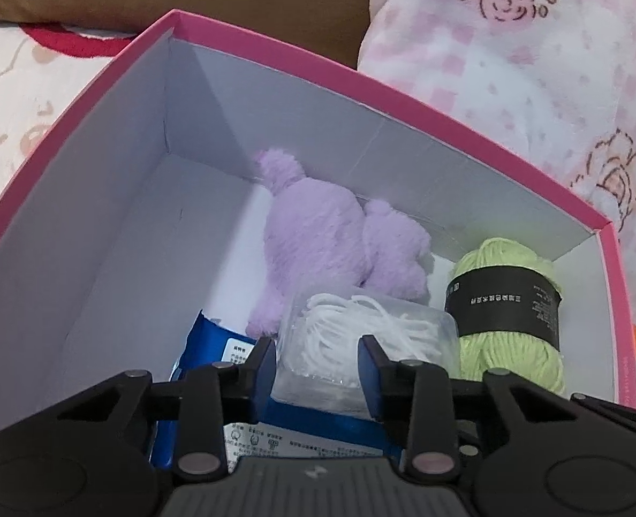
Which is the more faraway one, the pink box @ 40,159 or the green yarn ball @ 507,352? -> green yarn ball
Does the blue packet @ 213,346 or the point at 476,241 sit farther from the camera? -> point at 476,241
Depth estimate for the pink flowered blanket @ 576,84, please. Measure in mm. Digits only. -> 213
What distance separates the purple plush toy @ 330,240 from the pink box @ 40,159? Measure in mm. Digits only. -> 148
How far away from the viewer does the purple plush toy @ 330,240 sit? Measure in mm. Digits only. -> 215
